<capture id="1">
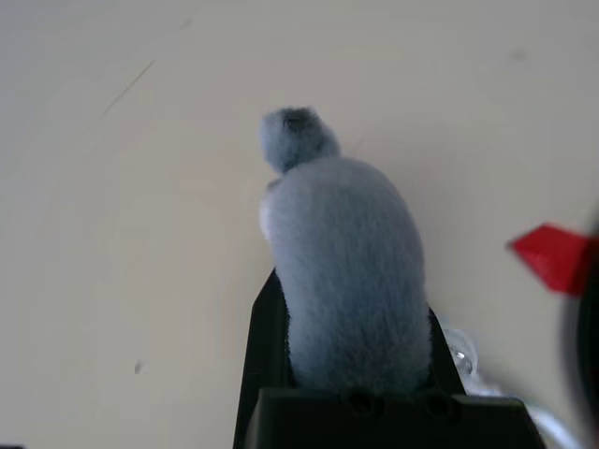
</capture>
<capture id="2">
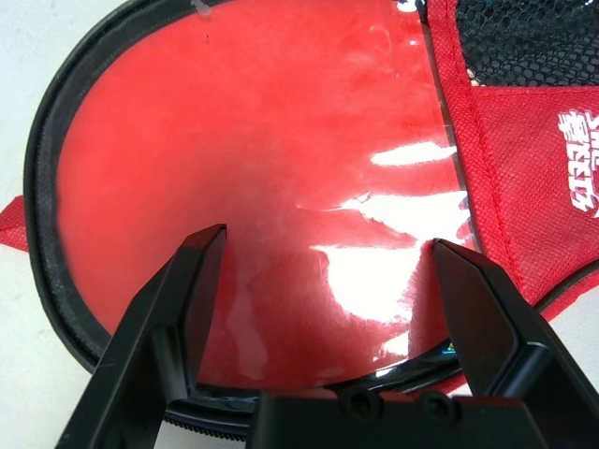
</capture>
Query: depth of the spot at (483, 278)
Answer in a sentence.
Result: The spot at (483, 278) appears at a camera distance of 10.1 cm.
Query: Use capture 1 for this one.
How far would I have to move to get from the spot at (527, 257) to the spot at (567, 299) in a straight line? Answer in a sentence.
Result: The spot at (527, 257) and the spot at (567, 299) sit about 2.4 cm from each other.
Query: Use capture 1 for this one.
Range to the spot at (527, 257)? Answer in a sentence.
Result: The spot at (527, 257) lies at roughly 17.6 cm from the camera.
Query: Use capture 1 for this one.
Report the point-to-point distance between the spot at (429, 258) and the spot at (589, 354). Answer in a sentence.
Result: The actual distance between the spot at (429, 258) and the spot at (589, 354) is close to 7.6 cm.
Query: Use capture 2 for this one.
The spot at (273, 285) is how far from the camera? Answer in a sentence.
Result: The spot at (273, 285) appears at a camera distance of 15.0 cm.
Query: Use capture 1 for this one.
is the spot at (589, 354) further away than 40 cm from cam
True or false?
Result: False.
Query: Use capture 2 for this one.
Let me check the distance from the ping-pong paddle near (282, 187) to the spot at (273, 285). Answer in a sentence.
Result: The real-world distance between the ping-pong paddle near (282, 187) and the spot at (273, 285) is approximately 4.1 cm.
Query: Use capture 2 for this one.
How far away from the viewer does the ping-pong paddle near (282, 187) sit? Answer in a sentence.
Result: Seen from the camera, the ping-pong paddle near (282, 187) lies at a depth of 15.6 cm.
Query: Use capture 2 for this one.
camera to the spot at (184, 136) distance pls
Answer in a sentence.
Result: The estimated depth of the spot at (184, 136) from the camera is 16.1 cm.
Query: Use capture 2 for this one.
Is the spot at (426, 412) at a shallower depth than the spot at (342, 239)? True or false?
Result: True.
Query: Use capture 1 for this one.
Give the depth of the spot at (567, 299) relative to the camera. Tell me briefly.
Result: The depth of the spot at (567, 299) is 16.6 cm.
